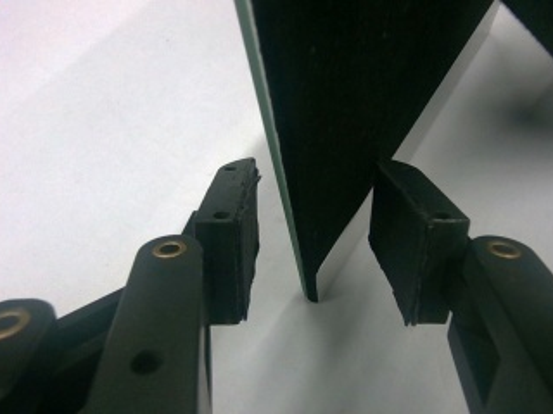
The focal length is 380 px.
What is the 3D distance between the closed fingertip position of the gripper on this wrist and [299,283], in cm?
3.8

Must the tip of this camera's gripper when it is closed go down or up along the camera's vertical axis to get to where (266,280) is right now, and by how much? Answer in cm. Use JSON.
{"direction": "down", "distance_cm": 3.0}

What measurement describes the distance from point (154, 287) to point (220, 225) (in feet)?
0.063

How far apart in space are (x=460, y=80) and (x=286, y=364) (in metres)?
0.143

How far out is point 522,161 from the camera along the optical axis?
0.458 ft

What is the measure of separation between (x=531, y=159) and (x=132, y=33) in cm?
22.4

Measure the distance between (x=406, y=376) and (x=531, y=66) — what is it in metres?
0.148

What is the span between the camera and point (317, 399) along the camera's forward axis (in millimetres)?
110

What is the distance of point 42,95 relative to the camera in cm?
21.2

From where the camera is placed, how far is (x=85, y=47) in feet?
0.754

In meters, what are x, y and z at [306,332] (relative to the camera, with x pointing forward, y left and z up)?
(0.120, -0.010, -0.040)

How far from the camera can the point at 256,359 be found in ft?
0.390

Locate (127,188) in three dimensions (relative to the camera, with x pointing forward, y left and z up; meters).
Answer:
(0.166, 0.065, 0.008)

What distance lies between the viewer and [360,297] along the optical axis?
0.123 meters

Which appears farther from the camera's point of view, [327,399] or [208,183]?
[208,183]

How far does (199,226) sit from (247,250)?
0.050 ft

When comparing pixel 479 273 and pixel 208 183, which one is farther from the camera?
pixel 208 183

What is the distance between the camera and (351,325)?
119 millimetres

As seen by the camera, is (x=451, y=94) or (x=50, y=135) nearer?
(x=451, y=94)

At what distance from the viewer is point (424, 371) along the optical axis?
10.9 centimetres

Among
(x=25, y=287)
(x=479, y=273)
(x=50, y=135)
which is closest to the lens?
(x=479, y=273)

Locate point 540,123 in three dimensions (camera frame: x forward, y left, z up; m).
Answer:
(0.147, -0.107, 0.034)

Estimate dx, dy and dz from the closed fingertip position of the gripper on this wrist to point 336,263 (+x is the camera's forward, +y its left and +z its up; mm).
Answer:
(23, -12, -24)

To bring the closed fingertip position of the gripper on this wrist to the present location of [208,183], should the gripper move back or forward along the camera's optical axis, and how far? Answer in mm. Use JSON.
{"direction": "forward", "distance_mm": 52}

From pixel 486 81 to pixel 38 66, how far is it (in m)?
0.246

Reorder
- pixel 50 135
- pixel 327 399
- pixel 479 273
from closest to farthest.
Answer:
pixel 479 273
pixel 327 399
pixel 50 135

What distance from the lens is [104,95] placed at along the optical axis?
7.98 inches
